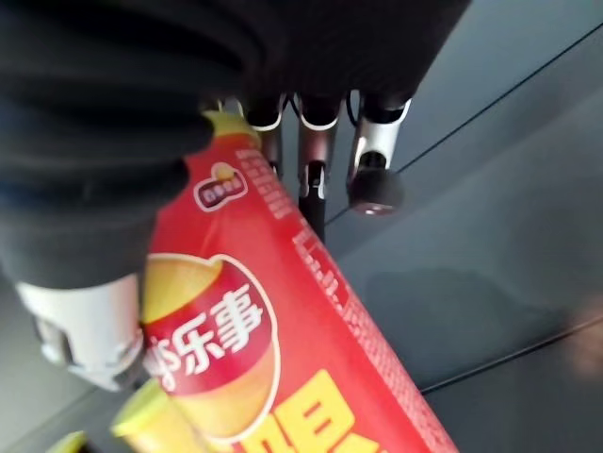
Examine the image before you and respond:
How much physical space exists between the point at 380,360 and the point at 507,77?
1.105ft

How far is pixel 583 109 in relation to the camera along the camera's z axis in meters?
0.267

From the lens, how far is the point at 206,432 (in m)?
0.075

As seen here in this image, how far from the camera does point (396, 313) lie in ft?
1.205

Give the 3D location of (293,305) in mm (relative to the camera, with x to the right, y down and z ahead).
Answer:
(2, 17, 77)

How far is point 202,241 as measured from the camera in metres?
0.075

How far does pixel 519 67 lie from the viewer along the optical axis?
0.928 feet

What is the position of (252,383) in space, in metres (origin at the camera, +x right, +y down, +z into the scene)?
(-0.008, 0.034, 0.072)

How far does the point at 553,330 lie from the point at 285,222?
1.192 feet

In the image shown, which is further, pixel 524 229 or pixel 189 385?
pixel 524 229

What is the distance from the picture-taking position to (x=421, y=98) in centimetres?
32.4

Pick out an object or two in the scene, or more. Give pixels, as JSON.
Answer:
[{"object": "red chip tube", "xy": [282, 312]}]

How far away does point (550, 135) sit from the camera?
280 mm

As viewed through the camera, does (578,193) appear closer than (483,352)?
Yes

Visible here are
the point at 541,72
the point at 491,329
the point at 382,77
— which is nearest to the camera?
the point at 382,77

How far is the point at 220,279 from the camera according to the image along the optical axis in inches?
2.91

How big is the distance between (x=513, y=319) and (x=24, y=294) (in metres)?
0.396

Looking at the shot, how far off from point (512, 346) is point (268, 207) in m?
0.365
